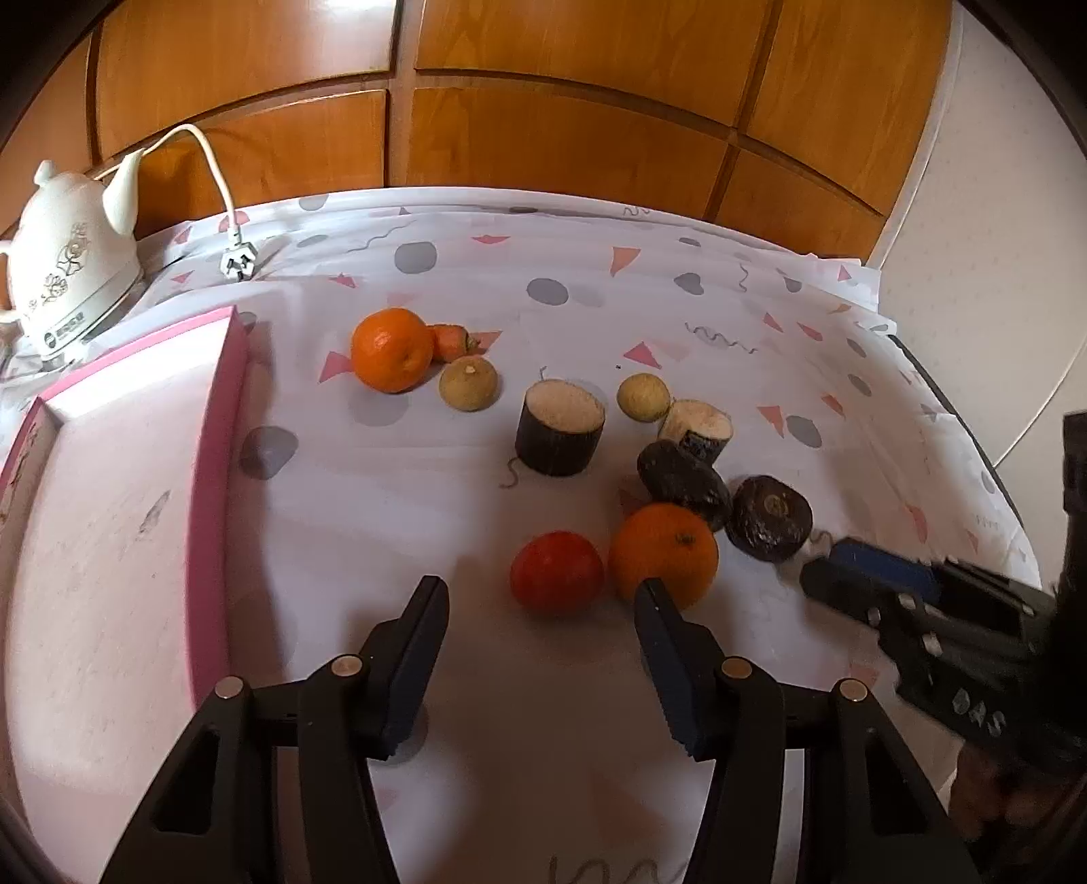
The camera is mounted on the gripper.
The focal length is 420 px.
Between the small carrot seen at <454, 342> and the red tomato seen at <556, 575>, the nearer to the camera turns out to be the red tomato.
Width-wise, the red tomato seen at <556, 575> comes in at 3 centimetres.
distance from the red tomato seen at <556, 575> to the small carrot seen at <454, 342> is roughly 13 centimetres
